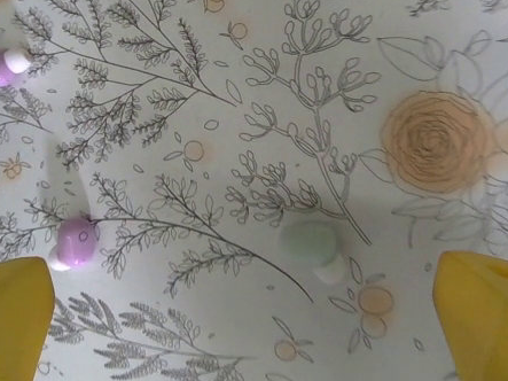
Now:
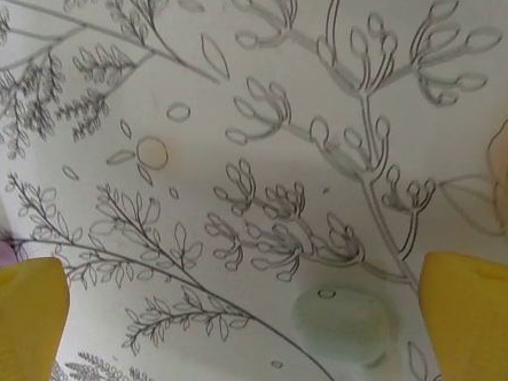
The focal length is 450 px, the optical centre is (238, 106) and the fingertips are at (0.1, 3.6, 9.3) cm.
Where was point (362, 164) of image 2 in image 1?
[317, 148]
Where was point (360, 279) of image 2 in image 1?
[319, 218]
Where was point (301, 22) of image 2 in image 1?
[281, 71]
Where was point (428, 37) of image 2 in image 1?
[346, 77]
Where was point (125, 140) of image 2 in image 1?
[177, 144]
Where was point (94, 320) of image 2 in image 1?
[144, 275]
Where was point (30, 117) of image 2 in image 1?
[114, 134]
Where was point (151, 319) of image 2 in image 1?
[186, 267]
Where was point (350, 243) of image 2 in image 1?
[312, 197]
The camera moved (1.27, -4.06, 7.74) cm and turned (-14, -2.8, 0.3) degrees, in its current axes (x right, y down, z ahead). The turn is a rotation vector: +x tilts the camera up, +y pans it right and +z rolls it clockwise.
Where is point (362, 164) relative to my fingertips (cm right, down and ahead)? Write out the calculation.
In image 1: (317, 148)
Lens distortion: small
Without the rotation = (317, 148) rotated by (14, 2.8, -0.3) degrees = (341, 37)
Disparity in y = 37 - 164 = -127 px
Pixels from centre = 37 - 106 = -69 px
Depth = (focal length * move down - pixels from centre * move ahead) / disparity = (450 * (-4.06) - (-69) * 7.74) / (-127) = (-1827 - (-534.06)) / (-127) = -1292.94 / (-127) = 10.2 cm
Right of the camera = (x - centre x) * depth / focal length = (362 - 238) * 10.2 / 450 = 2.8 cm
Down from the camera = (y - centre y) * depth / focal length = (164 - 106) * 10.2 / 450 = 1.3 cm
From the fingertips = (right, down, depth) - fingertips = (2.8, 1.3, 10.2) - (0.1, 3.6, 9.3) = (2.7, -2.3, 0.9) cm
If I closed now, would that point be between the fingertips? no
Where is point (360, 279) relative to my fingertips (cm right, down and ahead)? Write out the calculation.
In image 1: (319, 218)
Lens distortion: small
Without the rotation = (319, 218) rotated by (14, 2.8, -0.3) degrees = (340, 106)
Disparity in y = 106 - 279 = -173 px
Pixels from centre = 106 - 106 = 0 px
Depth = (focal length * move down - pixels from centre * move ahead) / disparity = (450 * (-4.06) - 0 * 7.74) / (-173) = (-1827 - 0) / (-173) = -1827 / (-173) = 10.6 cm
Right of the camera = (x - centre x) * depth / focal length = (360 - 238) * 10.6 / 450 = 2.9 cm
Down from the camera = (y - centre y) * depth / focal length = (279 - 106) * 10.6 / 450 = 4.1 cm
From the fingertips = (right, down, depth) - fingertips = (2.9, 4.1, 10.6) - (0.1, 3.6, 9.3) = (2.8, 0.5, 1.3) cm
If I closed now, would that point be between the fingertips? maybe
